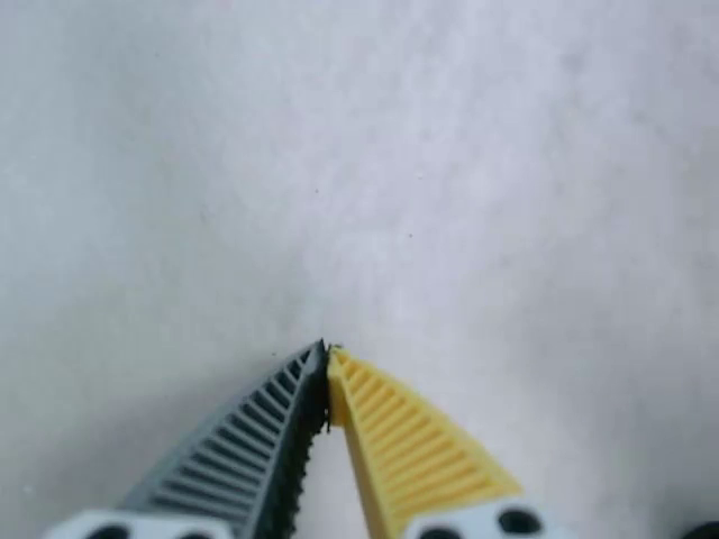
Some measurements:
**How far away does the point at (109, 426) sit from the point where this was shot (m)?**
Around 0.142 m.

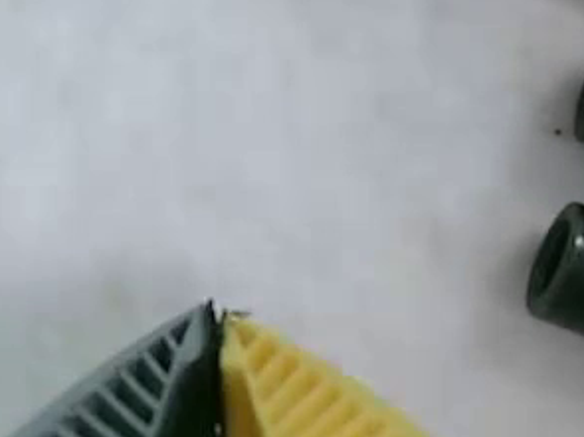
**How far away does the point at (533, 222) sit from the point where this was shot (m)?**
Around 0.142 m.

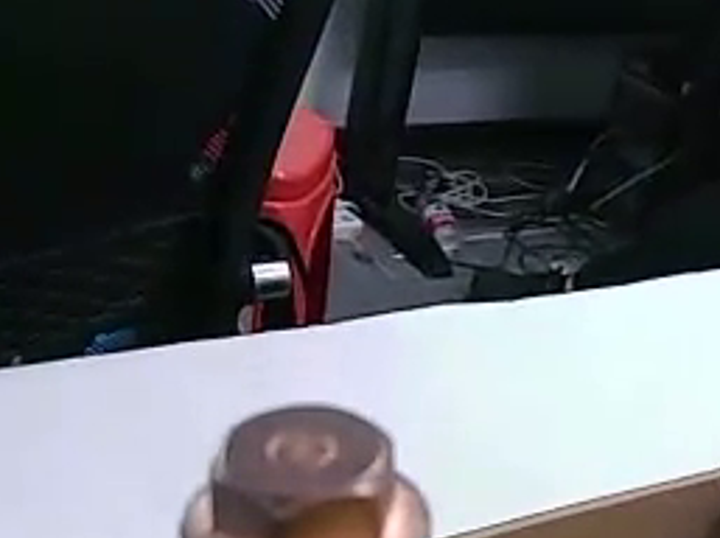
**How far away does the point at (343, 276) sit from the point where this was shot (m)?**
Around 2.509 m.

